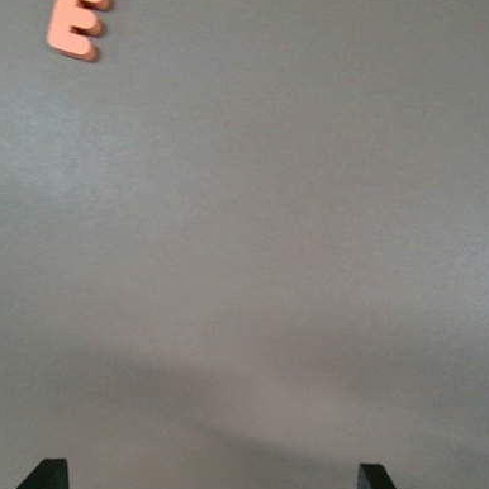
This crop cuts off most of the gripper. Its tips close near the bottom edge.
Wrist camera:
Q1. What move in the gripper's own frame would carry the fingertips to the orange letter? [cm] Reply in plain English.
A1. You'd move 6.5 cm to the left, 18.1 cm up and 7.1 cm forward.

